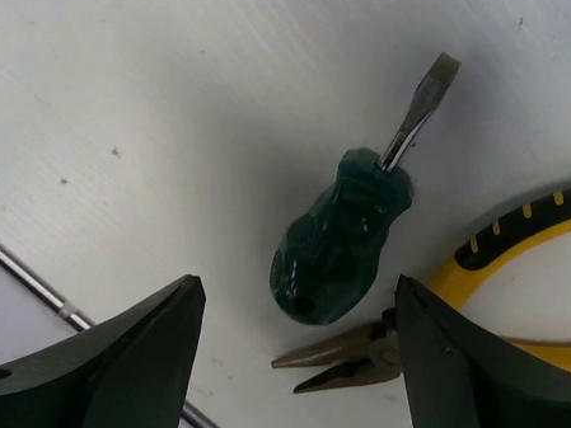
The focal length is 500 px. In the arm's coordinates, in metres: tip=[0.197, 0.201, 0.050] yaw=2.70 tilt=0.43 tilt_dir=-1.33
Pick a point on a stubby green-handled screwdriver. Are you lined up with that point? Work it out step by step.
Stubby green-handled screwdriver: at (337, 244)
Spot straight below the gripper: (307, 270)
Gap right in the picture ≈ 0.008 m
Gap up in the picture ≈ 0.009 m
Picture right, in the arm's axes = (cos(yaw), sin(yaw)) = (cos(2.70), sin(2.70)) = (-0.904, 0.427)
Picture up, in the arm's axes = (-sin(yaw), cos(yaw)) = (-0.427, -0.904)
Move = gap right × picture right + gap up × picture up = 0.008 × (-0.904, 0.427) + 0.009 × (-0.427, -0.904) = (-0.011, -0.005) m
Target = tip + move = (0.197, 0.201) + (-0.011, -0.005) = (0.186, 0.196) m
Length of the move = √((-0.011)² + (-0.005)²) = 0.012 m
Lined up (within 0.02 m)? 0.012 < 0.02, so yes
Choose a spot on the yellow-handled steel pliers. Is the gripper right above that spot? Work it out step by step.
Yellow-handled steel pliers: at (561, 215)
Spot straight below the gripper: (307, 270)
Gap right in the picture ≈ 0.070 m
Gap up in the picture ≈ 0.022 m
Picture right, in the arm's axes = (cos(yaw), sin(yaw)) = (cos(2.70), sin(2.70)) = (-0.904, 0.427)
Picture up, in the arm's axes = (-sin(yaw), cos(yaw)) = (-0.427, -0.904)
Move = gap right × picture right + gap up × picture up = 0.070 × (-0.904, 0.427) + 0.022 × (-0.427, -0.904) = (-0.073, 0.010) m
Target = tip + move = (0.197, 0.201) + (-0.073, 0.010) = (0.124, 0.211) m
Length of the move = √((-0.073)² + 0.010²) = 0.074 m
Lined up (within 0.02 m)? 0.074 ≥ 0.02, so no
